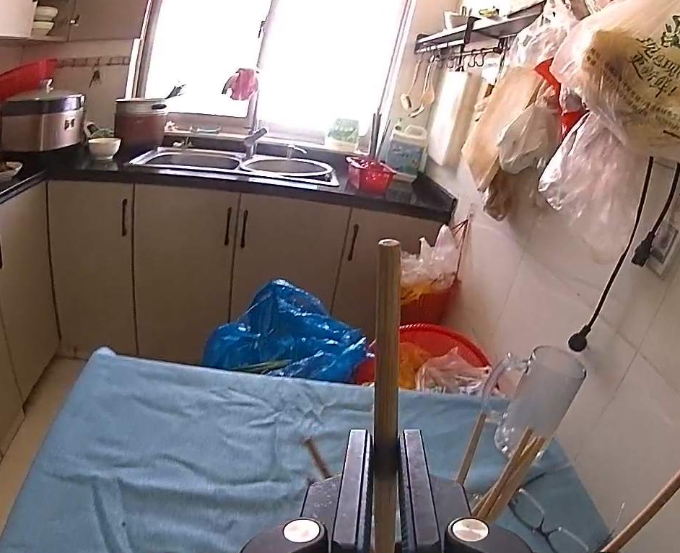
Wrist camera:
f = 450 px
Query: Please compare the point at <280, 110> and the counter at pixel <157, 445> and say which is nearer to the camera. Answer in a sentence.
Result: Of the point at <280, 110> and the counter at pixel <157, 445>, the lower depth value goes to the counter at pixel <157, 445>.
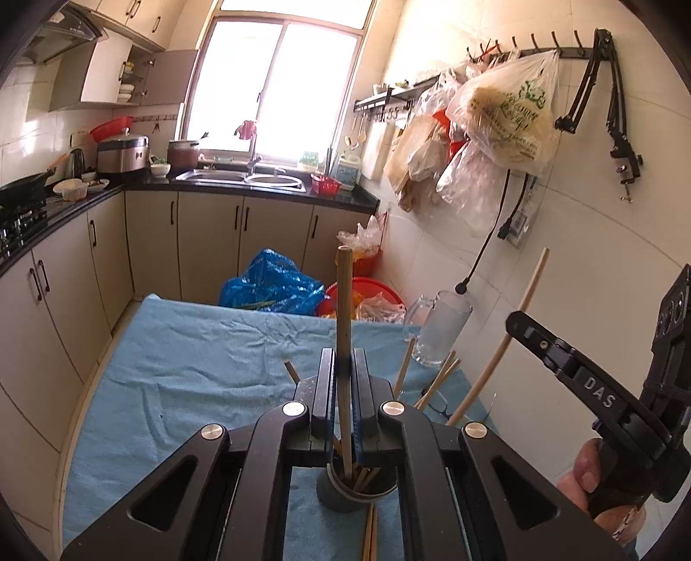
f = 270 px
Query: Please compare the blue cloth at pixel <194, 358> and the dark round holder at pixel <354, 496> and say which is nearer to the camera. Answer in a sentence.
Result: Of the blue cloth at pixel <194, 358> and the dark round holder at pixel <354, 496>, the lower depth value goes to the dark round holder.
